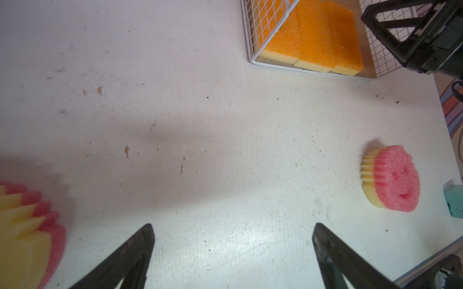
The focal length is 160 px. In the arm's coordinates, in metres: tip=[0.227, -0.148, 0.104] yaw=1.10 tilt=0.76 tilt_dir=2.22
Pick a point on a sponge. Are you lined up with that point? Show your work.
Sponge: at (389, 173)
Going straight down, the gripper lands at: (198, 208)
Error right in the picture: about 0.298 m
Error up in the picture: about 0.035 m
Picture right, in the arm's axes = (cos(yaw), sin(yaw)) = (cos(1.10), sin(1.10)) = (0.454, 0.891)
Picture up, in the arm's axes = (-sin(yaw), cos(yaw)) = (-0.891, 0.454)
Move = error right * picture right + error up * picture up = 0.298 * (0.454, 0.891) + 0.035 * (-0.891, 0.454) = (0.104, 0.281) m
Target = tip + move = (0.227, -0.148) + (0.104, 0.281) = (0.331, 0.133) m
Distance to move = sqrt(0.104^2 + 0.281^2) = 0.300 m
Lined up (within 0.02 m)? 0.300 >= 0.02, so no
